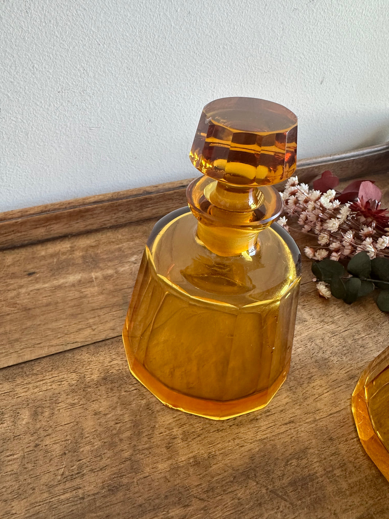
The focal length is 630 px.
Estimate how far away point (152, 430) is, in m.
0.377
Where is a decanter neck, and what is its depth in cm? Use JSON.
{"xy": [231, 214], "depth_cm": 33.8}
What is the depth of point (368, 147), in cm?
62.2
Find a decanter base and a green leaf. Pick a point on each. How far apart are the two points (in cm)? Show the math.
Decanter base: pixel (201, 403), depth ≈ 38.2 cm
Green leaf: pixel (327, 270), depth ≈ 48.2 cm
Difference in the image plane ≈ 12.5 cm
Depth difference = 48.2 - 38.2 = 10.0 cm
Straight-line distance = √(difference in the image plane² + depth difference²) = √(12.5² + 10.0²) = 16.0 cm
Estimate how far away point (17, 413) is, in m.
0.376
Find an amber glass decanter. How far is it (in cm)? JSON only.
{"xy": [221, 271], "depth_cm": 36.2}
